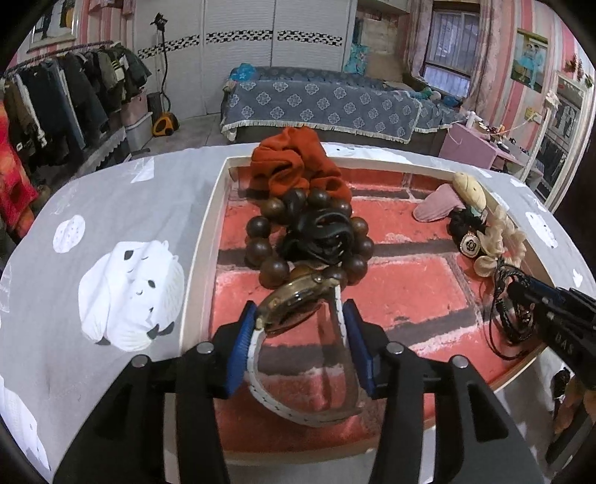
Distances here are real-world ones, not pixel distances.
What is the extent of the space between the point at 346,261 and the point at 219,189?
0.121m

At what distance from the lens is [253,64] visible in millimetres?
2367

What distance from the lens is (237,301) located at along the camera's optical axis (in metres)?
0.146

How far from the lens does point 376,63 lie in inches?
99.04

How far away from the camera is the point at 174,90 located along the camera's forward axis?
7.539ft

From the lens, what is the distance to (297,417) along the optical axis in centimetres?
8.2

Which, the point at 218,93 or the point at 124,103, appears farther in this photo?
the point at 218,93

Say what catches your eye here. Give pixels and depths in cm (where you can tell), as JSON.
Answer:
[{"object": "black hair tie", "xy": [320, 232]}, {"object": "tray", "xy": [203, 238], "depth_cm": 14.3}, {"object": "watch", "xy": [298, 303], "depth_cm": 10.4}, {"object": "black cord bracelet", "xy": [501, 320]}]

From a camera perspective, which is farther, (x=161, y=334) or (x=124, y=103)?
(x=124, y=103)

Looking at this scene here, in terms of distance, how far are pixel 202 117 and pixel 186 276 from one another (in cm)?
337.6

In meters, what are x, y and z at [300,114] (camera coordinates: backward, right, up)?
(-1.229, 0.013, 0.784)

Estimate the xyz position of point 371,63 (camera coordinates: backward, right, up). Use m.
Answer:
(-2.509, 1.099, 2.716)

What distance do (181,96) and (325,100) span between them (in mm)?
2480

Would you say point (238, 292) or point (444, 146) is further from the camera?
point (444, 146)

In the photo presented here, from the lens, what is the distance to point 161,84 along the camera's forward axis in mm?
2058

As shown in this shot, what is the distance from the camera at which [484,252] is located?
0.165 m

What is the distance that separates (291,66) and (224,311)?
343.9cm

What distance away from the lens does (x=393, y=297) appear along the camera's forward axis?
0.155 meters
